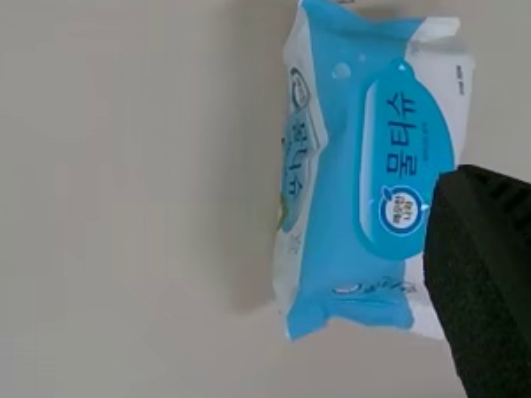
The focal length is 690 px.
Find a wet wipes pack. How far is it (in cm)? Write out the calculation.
Position in the image: (379, 91)
Endpoints: (365, 324), (380, 22)
Apparent span = sqrt((380 - 365)**2 + (324 - 22)**2) = 302 px
Physical span ~ 13.5 cm
Distance = focal length * physical span / apparent span = 690 * 13.5 / 302 = 30.8 cm
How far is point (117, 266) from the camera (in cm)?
30.8
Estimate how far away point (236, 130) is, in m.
0.329
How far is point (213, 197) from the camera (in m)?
0.322
